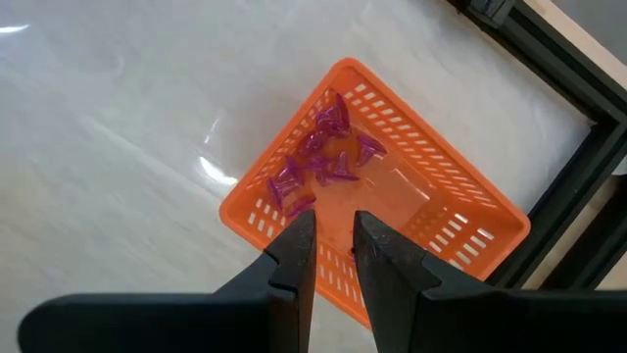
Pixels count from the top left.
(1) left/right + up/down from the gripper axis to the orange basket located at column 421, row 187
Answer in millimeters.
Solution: 72 millimeters to the right, then 37 millimeters down
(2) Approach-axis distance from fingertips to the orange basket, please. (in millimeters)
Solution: 126 millimeters
